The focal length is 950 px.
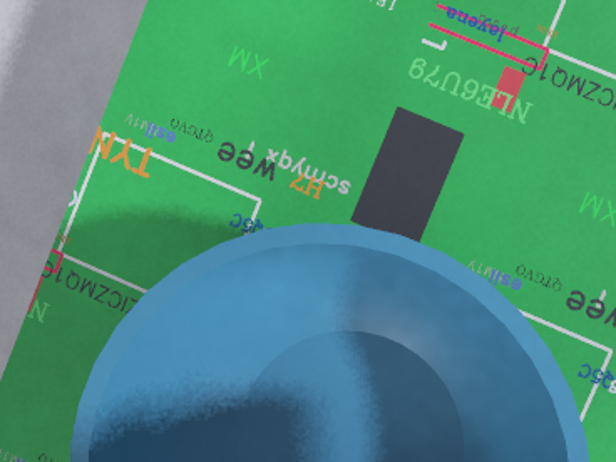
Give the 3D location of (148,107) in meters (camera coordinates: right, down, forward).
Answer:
(-0.029, -0.022, 0.178)

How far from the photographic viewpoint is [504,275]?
16.6cm

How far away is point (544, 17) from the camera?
0.163 meters

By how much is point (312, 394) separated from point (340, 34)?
6.4cm

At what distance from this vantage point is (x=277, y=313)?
16.5 cm

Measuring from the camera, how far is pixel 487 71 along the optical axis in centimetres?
16.5

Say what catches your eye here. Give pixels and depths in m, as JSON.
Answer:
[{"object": "book", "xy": [533, 149], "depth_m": 0.164}, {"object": "bowl", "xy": [327, 400], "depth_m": 0.169}]

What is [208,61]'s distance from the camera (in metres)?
0.175

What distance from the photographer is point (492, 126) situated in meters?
0.165

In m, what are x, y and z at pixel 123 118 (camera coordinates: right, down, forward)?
(-0.034, -0.021, 0.179)

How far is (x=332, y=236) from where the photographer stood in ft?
0.466

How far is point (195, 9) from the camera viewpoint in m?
0.175
